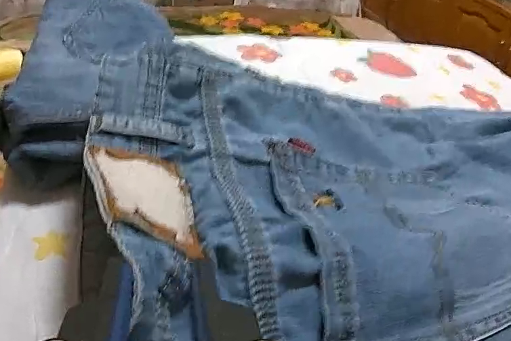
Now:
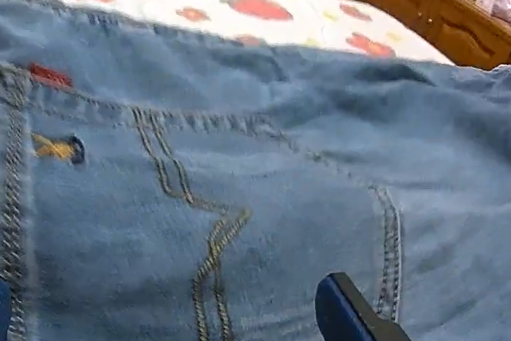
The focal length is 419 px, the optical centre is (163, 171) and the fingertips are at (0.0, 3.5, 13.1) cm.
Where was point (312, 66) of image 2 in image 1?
[450, 128]
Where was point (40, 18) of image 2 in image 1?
[275, 99]
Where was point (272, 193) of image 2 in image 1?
[453, 223]
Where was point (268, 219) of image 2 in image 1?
[456, 237]
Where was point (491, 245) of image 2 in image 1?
out of view
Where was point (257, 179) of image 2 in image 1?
[441, 215]
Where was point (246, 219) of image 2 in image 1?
[446, 236]
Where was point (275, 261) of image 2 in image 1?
[464, 262]
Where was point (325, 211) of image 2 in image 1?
[483, 231]
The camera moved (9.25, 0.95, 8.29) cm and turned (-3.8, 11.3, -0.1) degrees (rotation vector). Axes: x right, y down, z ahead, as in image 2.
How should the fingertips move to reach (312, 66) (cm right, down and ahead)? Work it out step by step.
In image 1: (450, 128)
Lens distortion: too large to triangulate
Estimated depth: about 29.4 cm
Right of the camera: about 11.2 cm
Down from the camera: about -7.8 cm
From the fingertips = (right, down, depth) - fingertips = (11.2, -7.8, 29.4) - (0.0, 3.5, 13.1) = (11.2, -11.3, 16.3) cm
Would closing now pinch that exact spot? no
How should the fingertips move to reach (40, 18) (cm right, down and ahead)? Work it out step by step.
In image 1: (275, 99)
Lens distortion: too large to triangulate
Estimated depth: about 20.6 cm
Right of the camera: about -6.6 cm
Down from the camera: about -8.1 cm
From the fingertips = (right, down, depth) - fingertips = (-6.6, -8.1, 20.6) - (0.0, 3.5, 13.1) = (-6.6, -11.6, 7.5) cm
Would closing now pinch that exact spot? no
